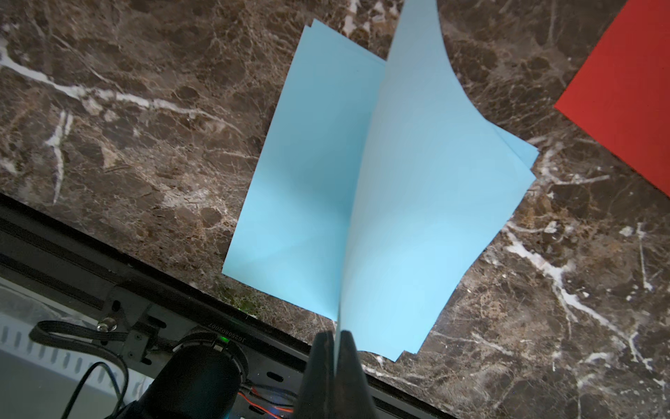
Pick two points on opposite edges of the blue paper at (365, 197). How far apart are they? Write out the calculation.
Actual size ≈ 21.2 cm
Edge pixels: (304, 307), (446, 56)
Size in the image = √((446 − 304)² + (307 − 56)²) = 288 px
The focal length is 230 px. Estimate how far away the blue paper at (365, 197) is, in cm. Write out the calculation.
Distance = focal length × actual size / size in the image = 230 × 21.2 / 288 = 16.9 cm
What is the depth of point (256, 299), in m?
0.203
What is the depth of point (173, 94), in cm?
16.9
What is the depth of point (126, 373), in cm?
16.7
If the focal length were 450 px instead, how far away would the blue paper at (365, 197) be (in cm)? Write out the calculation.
Distance = focal length × actual size / size in the image = 450 × 21.2 / 288 = 33.1 cm
